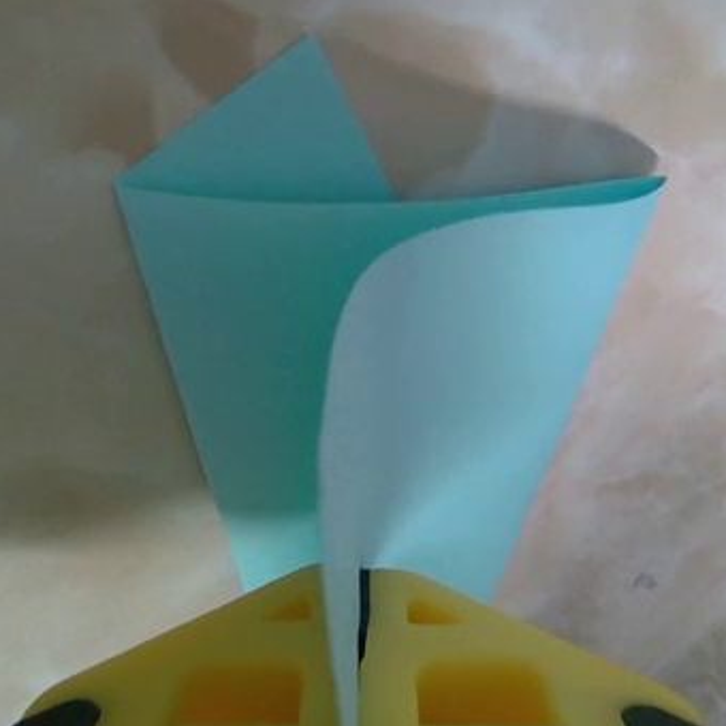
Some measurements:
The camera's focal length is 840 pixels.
**Determine how far the end effector tips are from the paper seen at (379, 353). Answer in metres. Digits only.**
0.03

